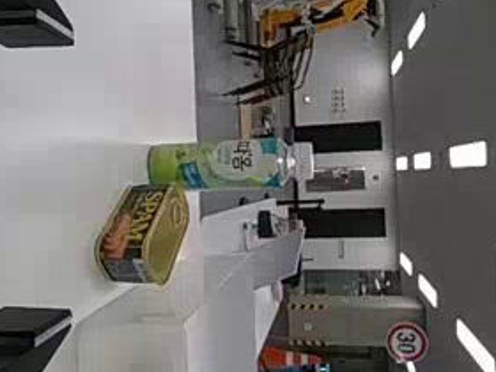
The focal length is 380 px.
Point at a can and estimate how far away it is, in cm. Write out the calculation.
Position in the image: (142, 236)
Endpoints: (126, 280), (159, 186)
Size in the image = √((159 − 126)² + (280 − 186)²) = 100 px
Actual size ≈ 9.1 cm
Depth = focal length × actual size / size in the image = 380 × 9.1 / 100 = 34.6 cm
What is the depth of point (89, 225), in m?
0.32
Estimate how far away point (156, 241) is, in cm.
34.8
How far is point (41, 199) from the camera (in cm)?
26.7
